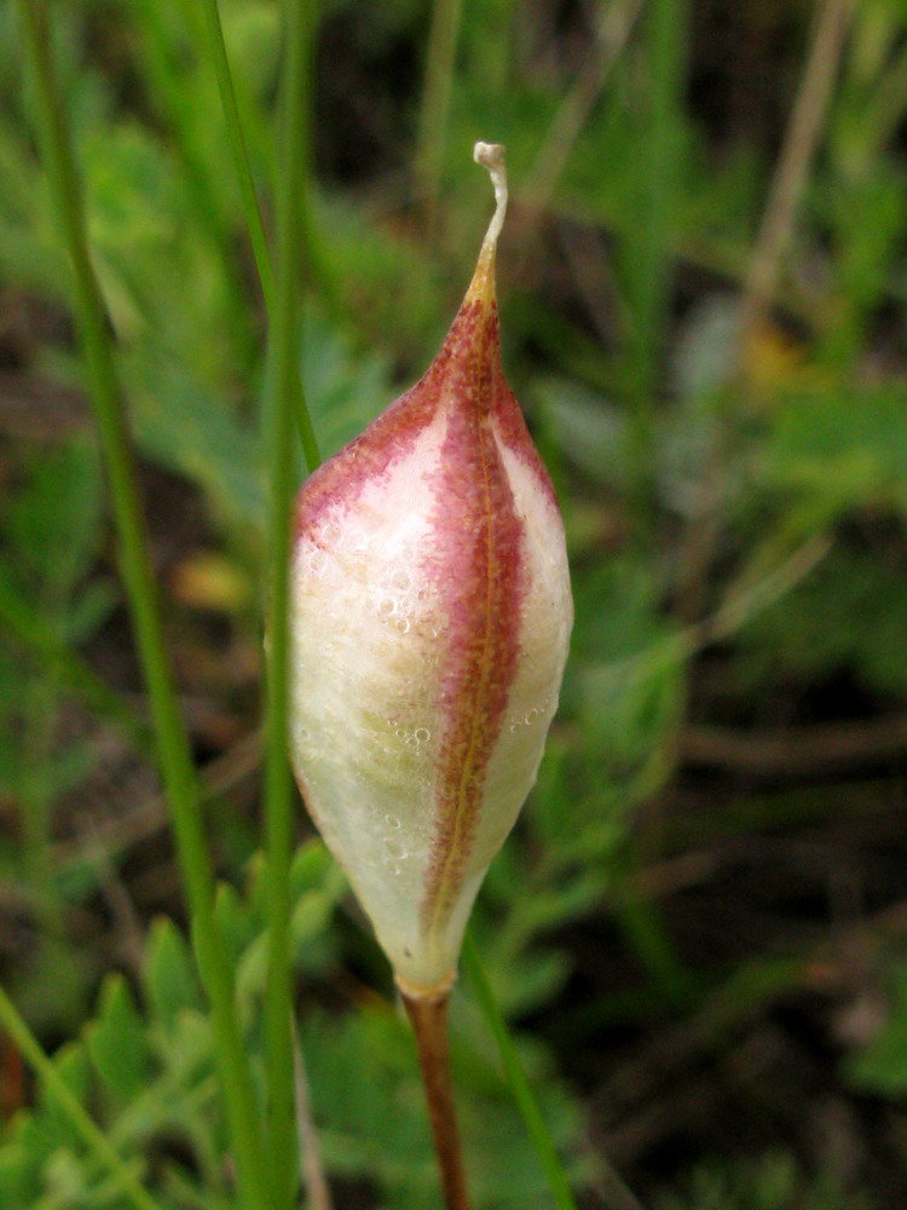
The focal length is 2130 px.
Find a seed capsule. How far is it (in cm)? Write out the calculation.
Pixel: (429, 633)
Endpoints: (399, 978), (478, 149)
Apparent size = sqrt((478 - 399)^2 + (978 - 149)^2) = 833 px
Physical size ≈ 3.1 cm
Depth = focal length * physical size / apparent size = 2130 * 3.1 / 833 = 7.9 cm
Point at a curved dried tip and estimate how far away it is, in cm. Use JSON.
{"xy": [496, 224], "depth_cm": 7.6}
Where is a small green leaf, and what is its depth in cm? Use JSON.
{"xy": [120, 1041], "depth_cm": 11.8}
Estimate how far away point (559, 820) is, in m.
0.147
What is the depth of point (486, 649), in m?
0.077
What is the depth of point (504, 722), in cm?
8.0
